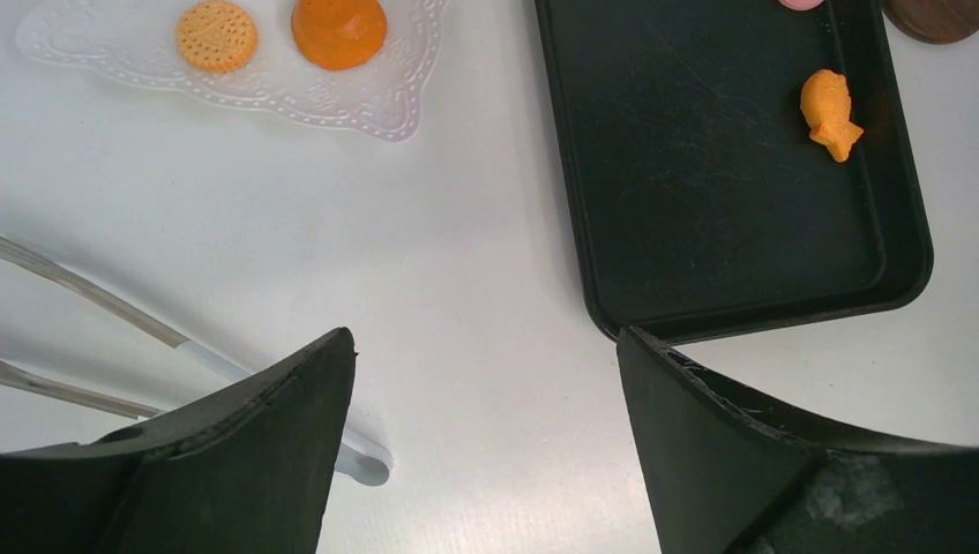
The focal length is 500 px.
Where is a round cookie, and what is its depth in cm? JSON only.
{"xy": [215, 25], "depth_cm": 31.4}
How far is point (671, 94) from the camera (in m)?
0.351
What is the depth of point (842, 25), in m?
0.360
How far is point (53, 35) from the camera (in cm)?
31.5
